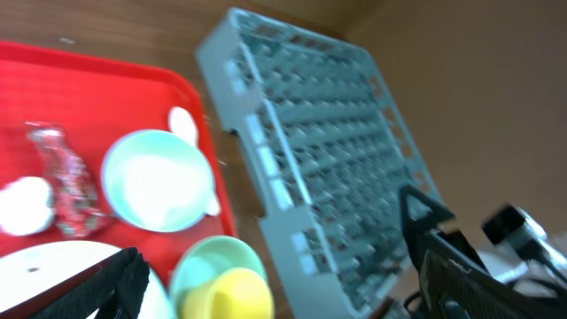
Input: As seen from the wrist camera, should the pale blue bowl at (151, 142) be pushed left or right so that it lines up with the gripper?
Output: right
Input: For moving the red tray at (107, 97) to the red candy wrapper, state the direction in the image: up or down.
Output: down
Input: Tell me: which way should the gripper move sideways to avoid the red candy wrapper, left or right?
Output: right
Input: Tell me the move, in the camera's own directions (left/right, up/down, forward/back), that brings the pale blue bowl at (151, 142) to where the red tray at (107, 97) is. In m, please. Use signs: + is right and up and forward.
Output: (-0.066, +0.058, +0.022)
